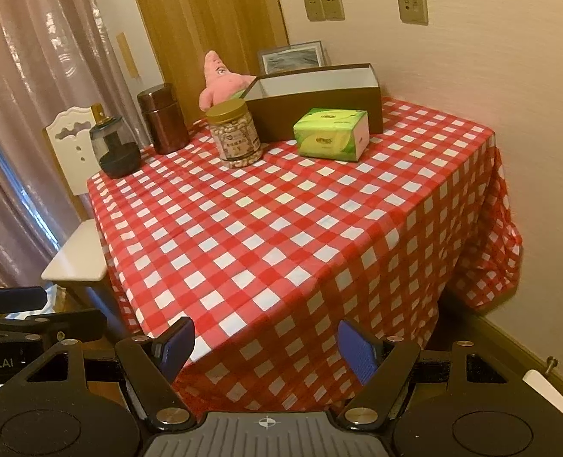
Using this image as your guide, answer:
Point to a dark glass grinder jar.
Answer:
(114,147)

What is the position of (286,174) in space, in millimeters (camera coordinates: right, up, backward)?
(10, 111, -653)

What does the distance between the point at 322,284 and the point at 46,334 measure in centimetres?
35.6

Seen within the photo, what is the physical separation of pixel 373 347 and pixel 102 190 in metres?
0.87

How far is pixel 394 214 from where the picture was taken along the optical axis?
49.0cm

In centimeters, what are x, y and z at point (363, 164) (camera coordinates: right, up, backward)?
(16.4, 12.9, -62.3)

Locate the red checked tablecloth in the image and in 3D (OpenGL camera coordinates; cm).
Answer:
(289,228), at (1.2, 0.0, -51.3)

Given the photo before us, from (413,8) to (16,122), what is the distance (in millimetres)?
1813

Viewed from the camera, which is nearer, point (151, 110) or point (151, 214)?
point (151, 214)

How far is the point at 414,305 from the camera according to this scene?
2.160 feet

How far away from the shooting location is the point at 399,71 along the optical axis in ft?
2.63

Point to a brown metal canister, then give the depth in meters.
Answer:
(163, 117), 0.815 meters

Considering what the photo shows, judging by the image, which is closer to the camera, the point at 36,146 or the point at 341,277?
the point at 341,277

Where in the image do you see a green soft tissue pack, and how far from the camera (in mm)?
(331, 134), 609 mm

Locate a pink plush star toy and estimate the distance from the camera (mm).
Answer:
[220, 80], 905 mm

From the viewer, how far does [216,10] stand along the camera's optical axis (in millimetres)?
877

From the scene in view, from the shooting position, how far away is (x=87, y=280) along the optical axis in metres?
1.04

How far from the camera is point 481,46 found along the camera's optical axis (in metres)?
0.55

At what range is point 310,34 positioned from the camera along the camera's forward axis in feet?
3.24

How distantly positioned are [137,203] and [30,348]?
25.28 inches

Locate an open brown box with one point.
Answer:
[319,94]

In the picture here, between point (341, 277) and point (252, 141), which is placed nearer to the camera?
point (341, 277)

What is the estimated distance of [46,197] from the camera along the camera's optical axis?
58.10 inches
